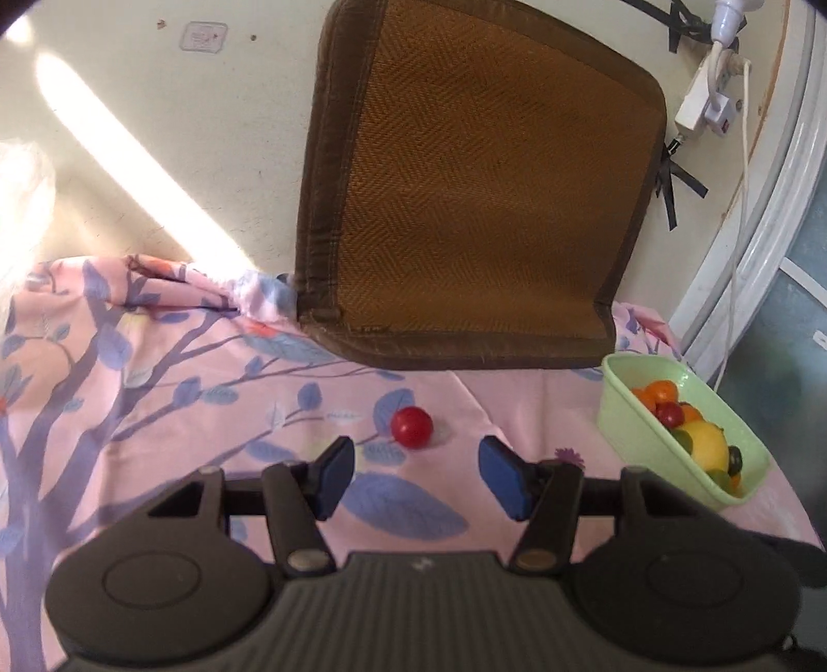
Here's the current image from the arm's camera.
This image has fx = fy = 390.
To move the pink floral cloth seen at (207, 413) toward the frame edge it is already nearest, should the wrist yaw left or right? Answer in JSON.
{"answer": "right"}
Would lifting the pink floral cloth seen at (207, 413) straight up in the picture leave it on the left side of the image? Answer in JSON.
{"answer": "yes"}
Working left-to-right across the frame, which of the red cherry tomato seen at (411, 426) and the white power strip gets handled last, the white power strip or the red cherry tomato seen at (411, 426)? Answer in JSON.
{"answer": "the white power strip"}
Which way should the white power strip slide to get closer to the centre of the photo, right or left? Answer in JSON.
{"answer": "left"}
